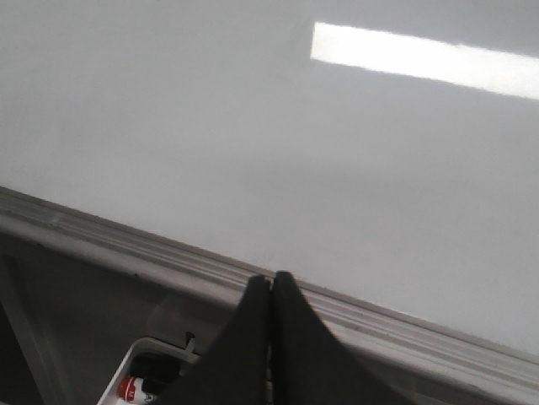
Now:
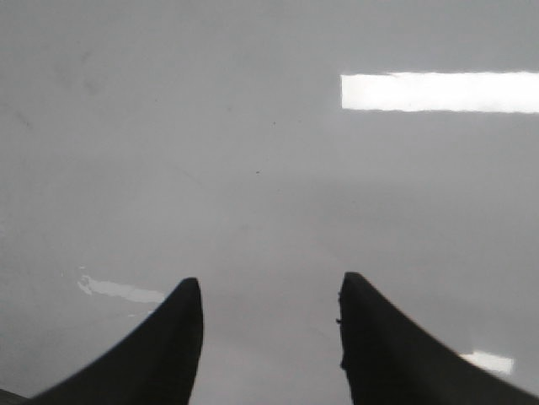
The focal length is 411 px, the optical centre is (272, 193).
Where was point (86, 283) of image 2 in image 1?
out of view
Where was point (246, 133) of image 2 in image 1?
out of view
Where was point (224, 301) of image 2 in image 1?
[162, 44]
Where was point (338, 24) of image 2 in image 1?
out of view
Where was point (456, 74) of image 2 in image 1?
out of view
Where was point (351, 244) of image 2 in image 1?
out of view
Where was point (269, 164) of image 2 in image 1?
out of view
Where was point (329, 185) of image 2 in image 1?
out of view
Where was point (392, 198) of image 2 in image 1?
out of view
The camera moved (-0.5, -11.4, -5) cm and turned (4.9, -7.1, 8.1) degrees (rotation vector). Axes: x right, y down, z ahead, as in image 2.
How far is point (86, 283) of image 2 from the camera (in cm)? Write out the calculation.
In image 1: out of view, so can't triangulate
Depth ≈ 28.4 cm
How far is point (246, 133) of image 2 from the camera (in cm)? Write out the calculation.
In image 1: out of view, so can't triangulate
Depth ≈ 26.9 cm
